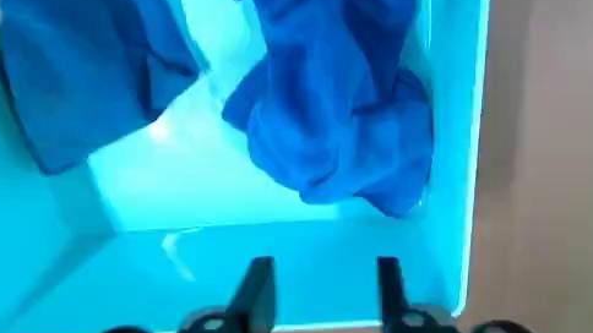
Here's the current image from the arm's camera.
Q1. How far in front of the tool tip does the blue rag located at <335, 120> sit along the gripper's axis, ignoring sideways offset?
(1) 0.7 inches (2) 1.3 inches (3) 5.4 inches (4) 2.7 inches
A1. (3)

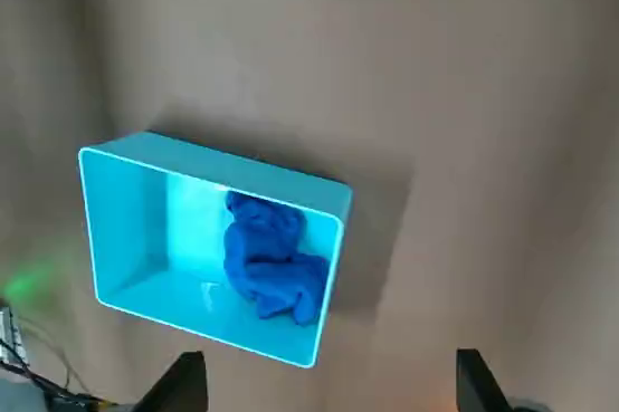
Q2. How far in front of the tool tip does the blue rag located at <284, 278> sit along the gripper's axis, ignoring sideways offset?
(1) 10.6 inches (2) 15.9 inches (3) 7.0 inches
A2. (2)

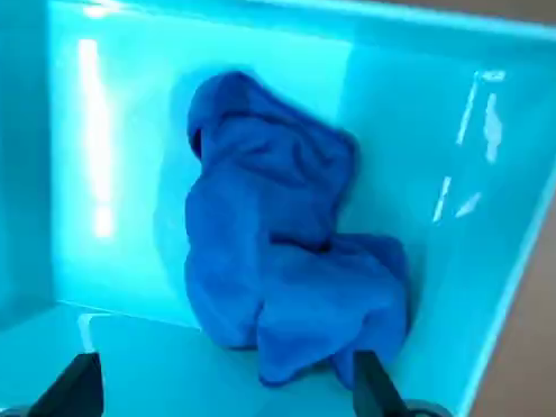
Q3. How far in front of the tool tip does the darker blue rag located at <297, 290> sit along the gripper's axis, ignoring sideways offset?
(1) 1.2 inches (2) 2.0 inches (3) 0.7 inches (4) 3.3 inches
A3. (4)

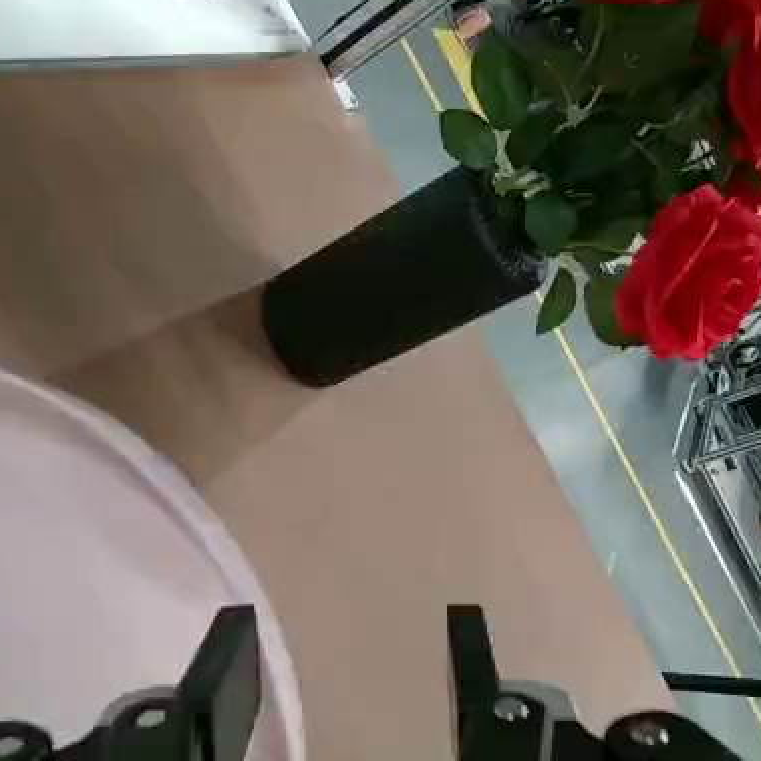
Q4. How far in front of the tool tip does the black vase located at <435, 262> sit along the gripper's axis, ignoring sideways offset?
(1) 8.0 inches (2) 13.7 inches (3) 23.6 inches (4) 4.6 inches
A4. (2)

